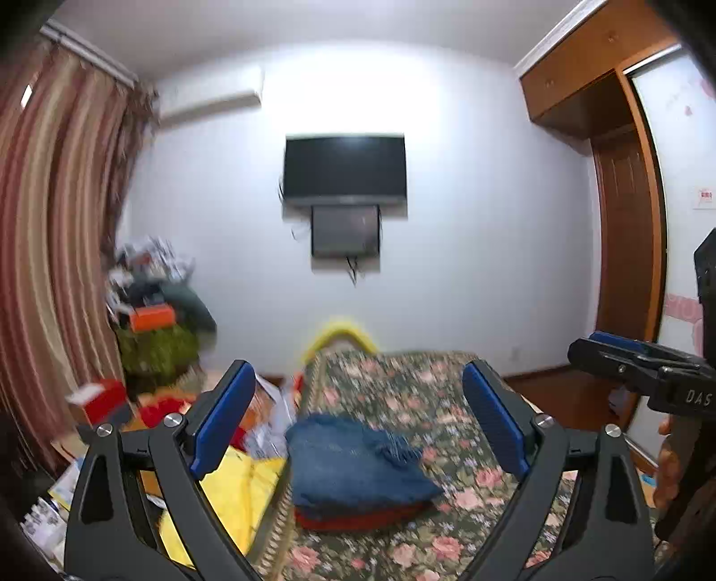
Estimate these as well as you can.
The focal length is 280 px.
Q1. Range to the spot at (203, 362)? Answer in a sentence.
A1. Along the camera's viewing axis, the spot at (203, 362) is 154.7 cm out.

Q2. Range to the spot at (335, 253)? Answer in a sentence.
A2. Along the camera's viewing axis, the spot at (335, 253) is 145.4 cm out.

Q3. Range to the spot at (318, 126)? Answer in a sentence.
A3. Along the camera's viewing axis, the spot at (318, 126) is 139.3 cm out.

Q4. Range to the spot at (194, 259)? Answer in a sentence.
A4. Along the camera's viewing axis, the spot at (194, 259) is 146.5 cm out.

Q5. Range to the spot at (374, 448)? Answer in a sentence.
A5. Along the camera's viewing axis, the spot at (374, 448) is 44.6 cm out.

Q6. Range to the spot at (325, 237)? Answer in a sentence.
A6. Along the camera's viewing axis, the spot at (325, 237) is 143.7 cm out.

